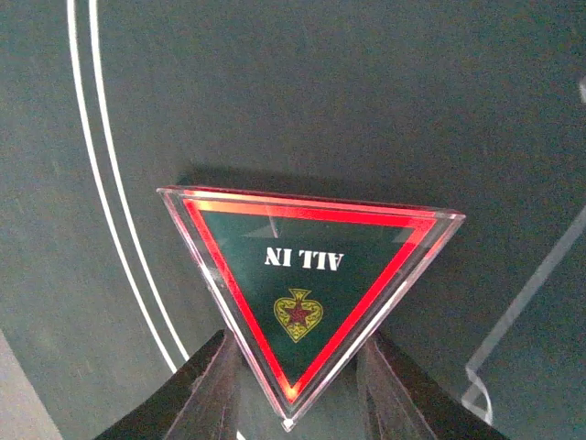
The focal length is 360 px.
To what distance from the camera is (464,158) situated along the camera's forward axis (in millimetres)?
83

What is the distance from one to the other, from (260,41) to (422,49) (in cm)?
3.7

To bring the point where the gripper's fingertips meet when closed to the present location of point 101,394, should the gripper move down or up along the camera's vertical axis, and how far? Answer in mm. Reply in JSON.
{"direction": "down", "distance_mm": 19}

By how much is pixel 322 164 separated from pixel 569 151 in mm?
56

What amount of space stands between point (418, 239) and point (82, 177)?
8.6 cm

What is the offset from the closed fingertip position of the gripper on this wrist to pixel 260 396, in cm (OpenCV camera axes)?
(-1.1, 1.6, 0.5)

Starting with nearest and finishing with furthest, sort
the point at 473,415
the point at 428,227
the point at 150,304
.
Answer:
the point at 473,415, the point at 428,227, the point at 150,304

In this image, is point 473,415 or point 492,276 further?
point 492,276

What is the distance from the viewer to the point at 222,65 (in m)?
0.085

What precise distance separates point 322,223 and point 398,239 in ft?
0.056

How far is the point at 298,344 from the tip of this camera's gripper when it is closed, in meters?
0.011

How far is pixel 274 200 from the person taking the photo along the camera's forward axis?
0.079m

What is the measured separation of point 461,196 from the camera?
8.5cm

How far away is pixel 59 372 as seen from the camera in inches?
4.20

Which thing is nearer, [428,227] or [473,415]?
[473,415]

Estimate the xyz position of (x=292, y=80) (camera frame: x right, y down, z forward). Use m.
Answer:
(0.001, -0.033, 0.084)

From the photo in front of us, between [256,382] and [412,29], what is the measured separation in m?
0.098

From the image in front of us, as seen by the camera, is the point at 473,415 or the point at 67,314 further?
the point at 67,314

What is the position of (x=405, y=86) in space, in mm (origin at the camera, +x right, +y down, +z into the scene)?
(27, -31, 82)

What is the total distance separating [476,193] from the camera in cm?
8.5

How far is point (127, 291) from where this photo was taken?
0.325 ft

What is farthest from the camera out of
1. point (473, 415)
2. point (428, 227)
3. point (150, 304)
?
point (150, 304)

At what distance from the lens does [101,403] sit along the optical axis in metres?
0.107

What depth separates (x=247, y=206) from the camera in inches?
3.14

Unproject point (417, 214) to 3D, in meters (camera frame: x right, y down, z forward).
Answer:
(0.028, -0.002, 0.077)

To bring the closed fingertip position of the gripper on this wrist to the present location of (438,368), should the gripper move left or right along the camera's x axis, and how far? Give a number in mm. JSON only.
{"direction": "right", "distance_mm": 37}

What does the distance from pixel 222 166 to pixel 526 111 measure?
0.072m
